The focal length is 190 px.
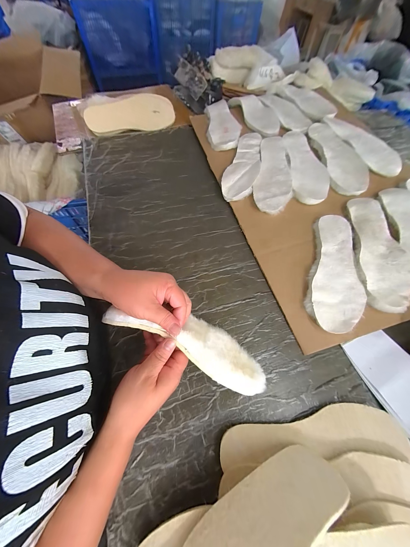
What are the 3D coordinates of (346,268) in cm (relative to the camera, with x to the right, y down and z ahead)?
(28.9, -1.0, 38.3)

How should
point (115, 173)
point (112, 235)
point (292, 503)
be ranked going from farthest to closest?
point (115, 173)
point (112, 235)
point (292, 503)

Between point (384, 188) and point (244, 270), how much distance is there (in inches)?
16.45

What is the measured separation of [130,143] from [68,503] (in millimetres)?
750

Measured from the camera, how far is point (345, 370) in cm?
33.3

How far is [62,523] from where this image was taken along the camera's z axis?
170mm

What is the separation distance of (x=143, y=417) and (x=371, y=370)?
37.7 centimetres

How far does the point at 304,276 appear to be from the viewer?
1.277 feet

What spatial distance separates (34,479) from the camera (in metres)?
0.144

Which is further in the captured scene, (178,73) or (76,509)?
(178,73)

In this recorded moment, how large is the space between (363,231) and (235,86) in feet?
2.487

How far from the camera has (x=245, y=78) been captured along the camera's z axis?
732mm

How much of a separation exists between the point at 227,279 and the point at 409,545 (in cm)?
36.7

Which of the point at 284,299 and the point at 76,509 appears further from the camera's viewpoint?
the point at 284,299

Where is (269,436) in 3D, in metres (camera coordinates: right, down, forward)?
(0.091, 0.232, 0.268)

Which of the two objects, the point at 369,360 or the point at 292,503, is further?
the point at 369,360

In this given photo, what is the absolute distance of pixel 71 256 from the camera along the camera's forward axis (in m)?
0.260

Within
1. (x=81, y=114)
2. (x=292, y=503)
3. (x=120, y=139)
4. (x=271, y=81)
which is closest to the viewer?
(x=292, y=503)

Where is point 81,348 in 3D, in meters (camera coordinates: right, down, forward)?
(-0.138, 0.084, 0.211)

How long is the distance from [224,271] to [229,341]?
0.155 metres

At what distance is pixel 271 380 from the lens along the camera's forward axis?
317 millimetres

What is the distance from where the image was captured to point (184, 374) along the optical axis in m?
0.312

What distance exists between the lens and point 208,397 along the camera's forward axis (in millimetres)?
300
